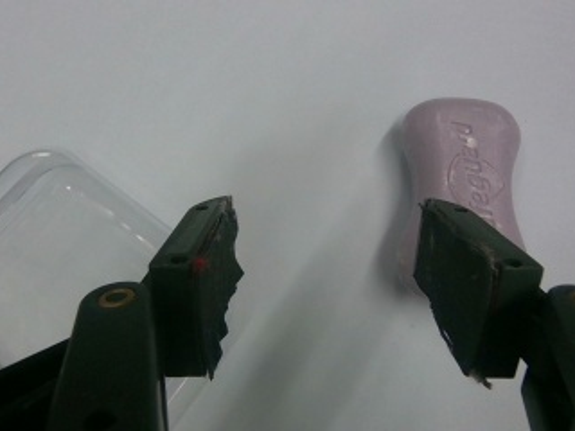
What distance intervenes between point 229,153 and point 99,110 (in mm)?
82

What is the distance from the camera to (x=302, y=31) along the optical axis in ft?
0.739

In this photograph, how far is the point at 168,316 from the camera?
0.075 meters

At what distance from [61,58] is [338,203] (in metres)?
0.190

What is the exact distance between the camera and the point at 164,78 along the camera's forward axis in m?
0.223

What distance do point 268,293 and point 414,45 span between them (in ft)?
0.513

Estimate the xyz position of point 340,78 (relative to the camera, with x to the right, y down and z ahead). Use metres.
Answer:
(0.029, -0.075, 0.212)

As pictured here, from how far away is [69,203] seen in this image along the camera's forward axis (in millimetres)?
201

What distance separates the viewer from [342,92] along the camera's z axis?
0.209 m

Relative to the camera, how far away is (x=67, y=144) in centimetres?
21.4

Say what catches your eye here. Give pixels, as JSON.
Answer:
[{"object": "clear lid", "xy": [26, 243]}]

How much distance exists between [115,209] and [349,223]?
117mm

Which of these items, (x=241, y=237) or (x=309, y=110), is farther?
(x=309, y=110)

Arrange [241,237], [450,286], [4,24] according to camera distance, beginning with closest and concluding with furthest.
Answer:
[450,286]
[241,237]
[4,24]

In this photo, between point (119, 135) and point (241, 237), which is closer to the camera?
point (241, 237)

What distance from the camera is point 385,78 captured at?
20.9cm

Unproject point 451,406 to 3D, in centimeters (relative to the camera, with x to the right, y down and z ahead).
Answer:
(6.6, 7.7, 15.5)

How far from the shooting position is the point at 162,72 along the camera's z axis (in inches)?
8.84
